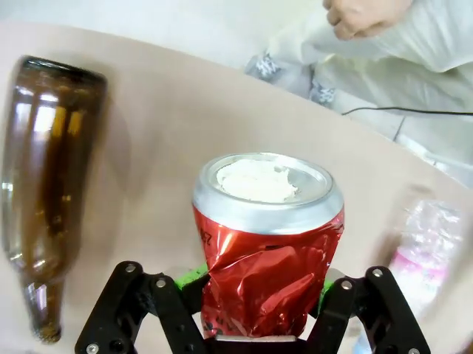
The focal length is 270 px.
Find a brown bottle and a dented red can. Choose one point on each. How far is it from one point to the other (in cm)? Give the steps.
Brown bottle: at (58, 97), depth ≈ 10.6 cm
Dented red can: at (270, 251), depth ≈ 9.5 cm
Difference across the image ≈ 12.3 cm
Depth difference = 10.6 - 9.5 = 1.1 cm
Straight-line distance = √(difference across the image² + depth difference²) = √(12.3² + 1.1²) = 12.3 cm
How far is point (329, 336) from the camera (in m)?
0.07
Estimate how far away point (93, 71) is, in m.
0.13
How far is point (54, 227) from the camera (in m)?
0.12
